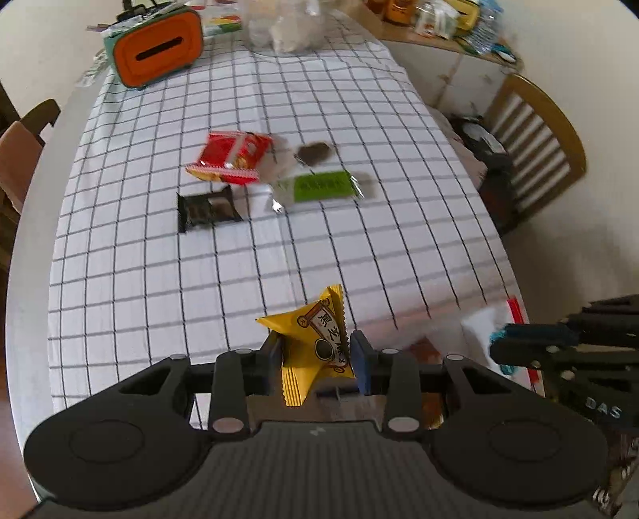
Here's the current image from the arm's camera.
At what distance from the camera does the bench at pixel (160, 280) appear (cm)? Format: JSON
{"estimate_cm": 32.8}
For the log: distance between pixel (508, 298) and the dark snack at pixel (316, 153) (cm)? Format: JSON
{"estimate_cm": 35.6}
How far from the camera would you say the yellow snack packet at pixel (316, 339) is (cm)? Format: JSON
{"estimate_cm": 14.2}
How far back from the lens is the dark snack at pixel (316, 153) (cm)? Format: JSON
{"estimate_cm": 42.0}
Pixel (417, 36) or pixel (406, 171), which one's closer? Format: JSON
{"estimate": "pixel (406, 171)"}
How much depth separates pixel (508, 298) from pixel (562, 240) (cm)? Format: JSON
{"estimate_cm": 40.5}
